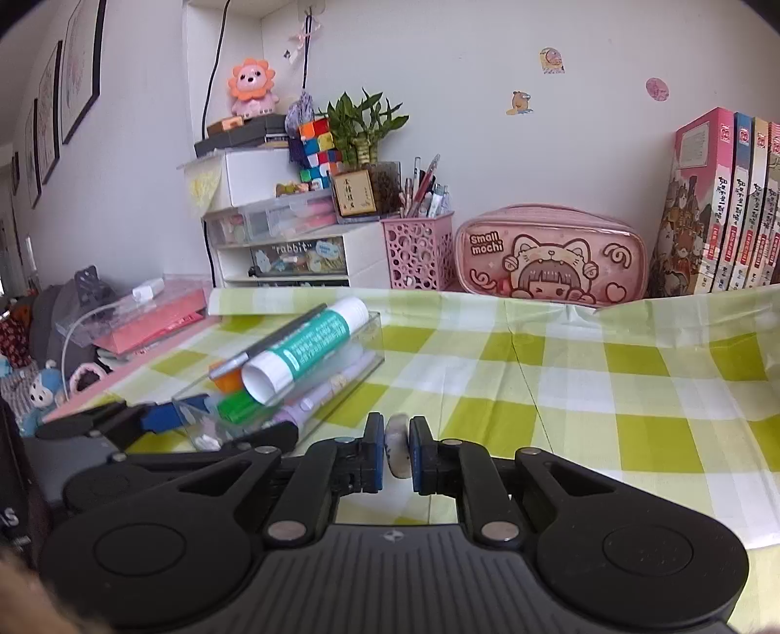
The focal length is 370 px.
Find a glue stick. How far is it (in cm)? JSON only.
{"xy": [266, 375], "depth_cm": 19.6}
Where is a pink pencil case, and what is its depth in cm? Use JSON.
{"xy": [529, 251], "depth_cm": 36.1}
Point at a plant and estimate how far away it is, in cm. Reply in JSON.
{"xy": [356, 135], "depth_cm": 43.1}
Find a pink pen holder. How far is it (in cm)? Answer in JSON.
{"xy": [420, 251], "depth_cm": 44.4}
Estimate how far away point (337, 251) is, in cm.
38.7
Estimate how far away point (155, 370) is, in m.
0.34
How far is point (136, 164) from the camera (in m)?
0.67
